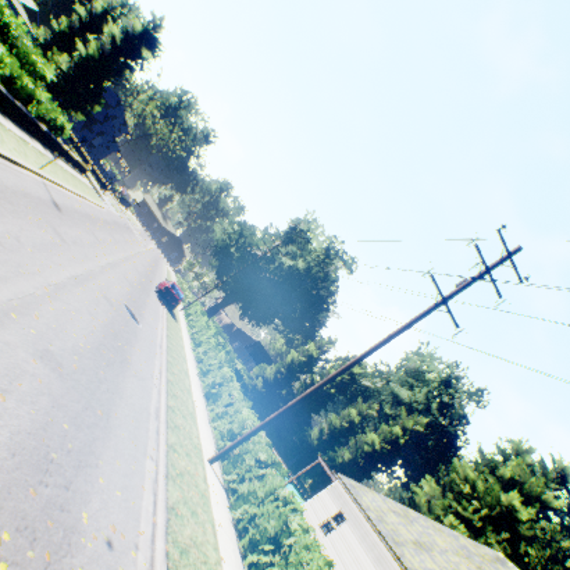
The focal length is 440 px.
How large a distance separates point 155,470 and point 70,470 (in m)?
3.32

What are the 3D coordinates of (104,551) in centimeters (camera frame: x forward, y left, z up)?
(514, 229, -339)

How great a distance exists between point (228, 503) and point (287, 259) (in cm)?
4815

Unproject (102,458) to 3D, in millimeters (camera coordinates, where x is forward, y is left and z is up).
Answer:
(6768, 2991, -2841)

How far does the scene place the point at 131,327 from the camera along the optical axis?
1587cm

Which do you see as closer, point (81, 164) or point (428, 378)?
point (81, 164)

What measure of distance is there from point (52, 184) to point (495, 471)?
51804 mm

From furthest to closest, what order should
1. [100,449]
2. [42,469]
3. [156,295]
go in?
[156,295], [100,449], [42,469]

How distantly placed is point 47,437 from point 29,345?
1.98 metres

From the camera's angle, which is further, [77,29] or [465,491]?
[77,29]

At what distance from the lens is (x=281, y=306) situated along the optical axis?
68.8 m

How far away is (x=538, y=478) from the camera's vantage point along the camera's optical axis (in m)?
48.9

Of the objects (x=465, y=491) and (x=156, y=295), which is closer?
(x=156, y=295)

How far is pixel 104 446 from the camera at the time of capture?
7.14m

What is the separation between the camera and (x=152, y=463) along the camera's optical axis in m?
8.76

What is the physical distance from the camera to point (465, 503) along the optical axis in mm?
45148

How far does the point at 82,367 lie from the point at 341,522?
18.8 m

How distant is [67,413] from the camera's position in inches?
261

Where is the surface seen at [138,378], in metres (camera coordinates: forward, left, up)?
(12.11, 4.19, -2.71)

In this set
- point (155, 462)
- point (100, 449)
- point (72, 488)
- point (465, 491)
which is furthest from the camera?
point (465, 491)

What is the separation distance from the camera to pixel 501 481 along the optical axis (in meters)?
48.5

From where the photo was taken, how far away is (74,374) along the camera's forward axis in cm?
795

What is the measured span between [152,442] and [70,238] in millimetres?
9493
